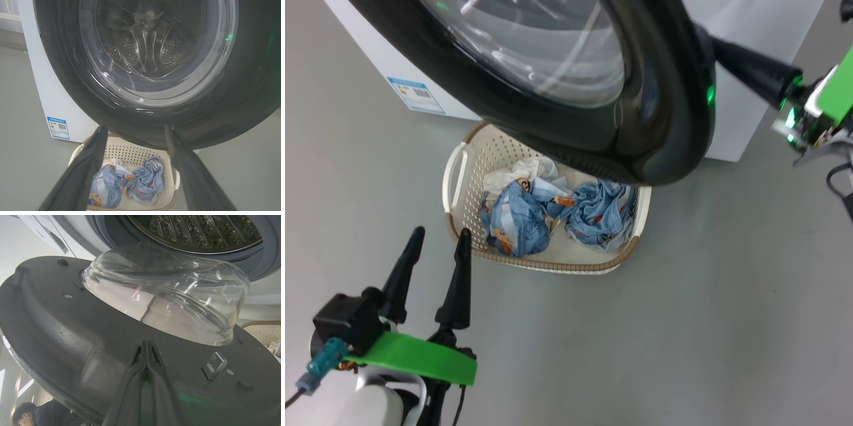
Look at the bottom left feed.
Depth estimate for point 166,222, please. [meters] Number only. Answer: 0.402
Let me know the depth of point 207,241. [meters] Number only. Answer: 0.380
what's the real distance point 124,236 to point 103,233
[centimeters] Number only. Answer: 6.1
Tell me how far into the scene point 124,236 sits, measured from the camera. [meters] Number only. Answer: 0.358
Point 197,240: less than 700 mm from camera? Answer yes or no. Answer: Yes.
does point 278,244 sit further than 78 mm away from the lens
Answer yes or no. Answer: Yes.
